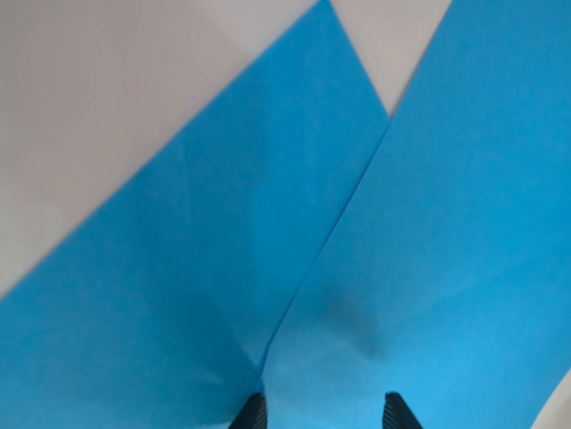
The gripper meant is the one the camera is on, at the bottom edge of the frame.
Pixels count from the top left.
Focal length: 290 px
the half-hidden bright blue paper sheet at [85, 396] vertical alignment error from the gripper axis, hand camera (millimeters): up: 23
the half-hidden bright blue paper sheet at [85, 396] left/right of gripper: left
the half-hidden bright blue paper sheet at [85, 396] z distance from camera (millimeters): 74
